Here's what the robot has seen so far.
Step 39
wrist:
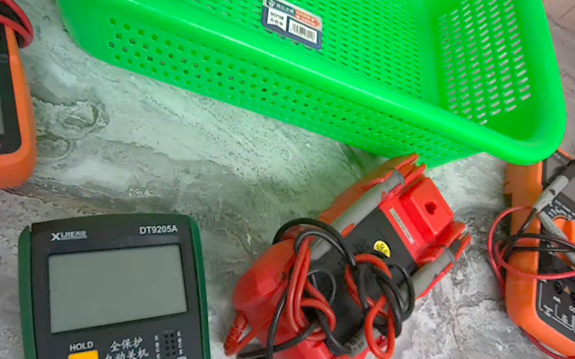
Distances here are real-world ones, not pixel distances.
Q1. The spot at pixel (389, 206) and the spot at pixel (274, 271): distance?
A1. 9.9 cm

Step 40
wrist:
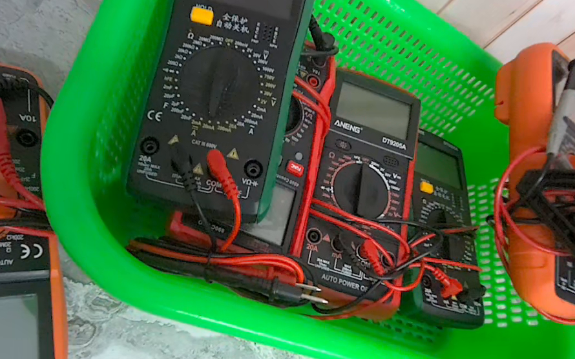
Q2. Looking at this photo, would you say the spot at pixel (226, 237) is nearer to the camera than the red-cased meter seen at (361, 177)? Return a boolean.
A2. true

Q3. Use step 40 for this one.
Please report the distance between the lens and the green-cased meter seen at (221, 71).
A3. 24.4 cm

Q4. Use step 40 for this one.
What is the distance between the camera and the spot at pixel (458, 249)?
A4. 36.2 cm

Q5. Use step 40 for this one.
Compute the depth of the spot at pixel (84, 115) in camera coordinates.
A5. 19.5 cm

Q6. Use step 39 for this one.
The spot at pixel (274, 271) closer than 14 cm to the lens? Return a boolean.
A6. false

